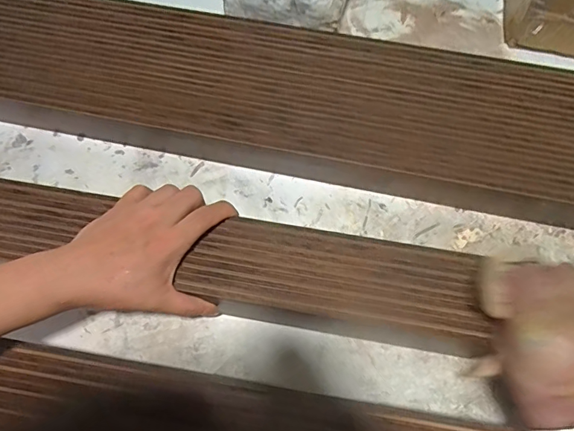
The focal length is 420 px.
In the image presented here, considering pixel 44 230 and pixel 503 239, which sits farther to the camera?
pixel 503 239

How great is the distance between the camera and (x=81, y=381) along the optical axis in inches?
12.23

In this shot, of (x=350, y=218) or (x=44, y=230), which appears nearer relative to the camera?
(x=44, y=230)

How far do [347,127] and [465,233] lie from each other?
156 millimetres

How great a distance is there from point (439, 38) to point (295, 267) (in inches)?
13.86

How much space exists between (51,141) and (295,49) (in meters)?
0.28

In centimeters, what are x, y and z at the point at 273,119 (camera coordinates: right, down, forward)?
(-1.5, -9.1, 42.4)

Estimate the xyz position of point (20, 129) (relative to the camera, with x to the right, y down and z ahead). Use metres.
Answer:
(-0.298, -0.095, 0.472)

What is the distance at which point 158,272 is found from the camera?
0.33 m

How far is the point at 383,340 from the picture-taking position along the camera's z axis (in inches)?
14.68

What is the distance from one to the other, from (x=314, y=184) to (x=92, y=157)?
0.797ft

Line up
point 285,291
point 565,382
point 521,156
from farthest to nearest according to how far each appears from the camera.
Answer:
point 521,156 > point 285,291 > point 565,382

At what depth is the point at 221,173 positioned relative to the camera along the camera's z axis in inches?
17.61

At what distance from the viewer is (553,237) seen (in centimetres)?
42.3

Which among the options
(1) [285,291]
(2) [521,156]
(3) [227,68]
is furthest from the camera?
(3) [227,68]

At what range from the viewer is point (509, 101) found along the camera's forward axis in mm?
433

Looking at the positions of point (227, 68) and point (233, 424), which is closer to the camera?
point (233, 424)

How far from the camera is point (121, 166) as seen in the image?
45.1 cm

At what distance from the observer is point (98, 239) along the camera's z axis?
32.7cm

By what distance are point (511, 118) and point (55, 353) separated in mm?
461

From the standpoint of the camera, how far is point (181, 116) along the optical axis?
1.392ft

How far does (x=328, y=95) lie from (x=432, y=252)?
185mm

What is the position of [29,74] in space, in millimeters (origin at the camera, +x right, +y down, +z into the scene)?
(-270, -145, 448)
